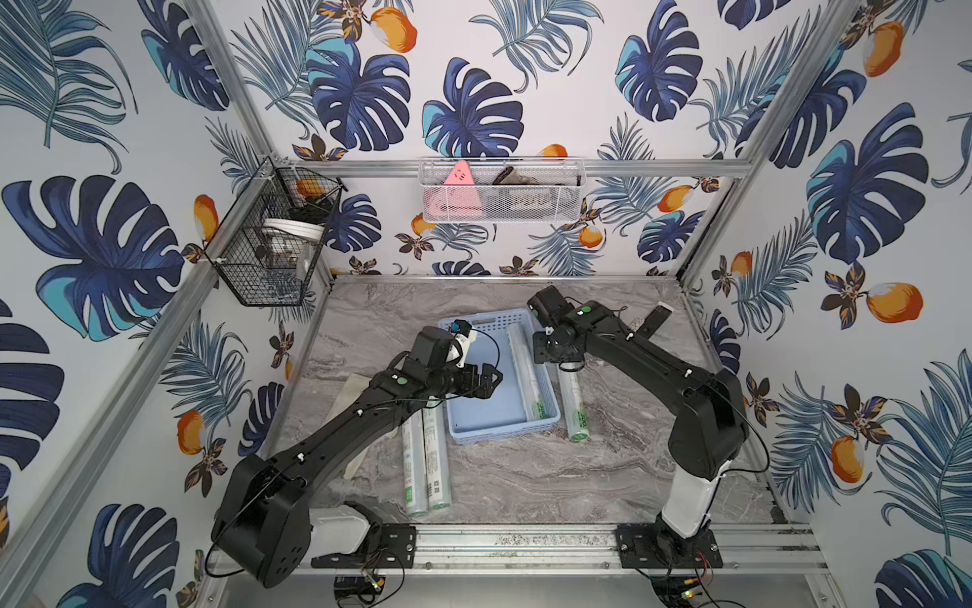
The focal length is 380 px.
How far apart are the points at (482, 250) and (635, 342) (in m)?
0.721
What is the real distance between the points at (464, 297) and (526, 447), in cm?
50.6
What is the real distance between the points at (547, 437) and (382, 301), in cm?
63.8
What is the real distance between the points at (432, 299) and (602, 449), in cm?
65.1
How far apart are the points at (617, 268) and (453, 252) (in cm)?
55.1
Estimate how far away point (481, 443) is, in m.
0.895
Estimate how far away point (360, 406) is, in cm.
54.3
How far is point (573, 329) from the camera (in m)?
0.631
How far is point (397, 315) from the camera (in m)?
1.143
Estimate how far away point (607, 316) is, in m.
0.626
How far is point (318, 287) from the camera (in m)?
1.241
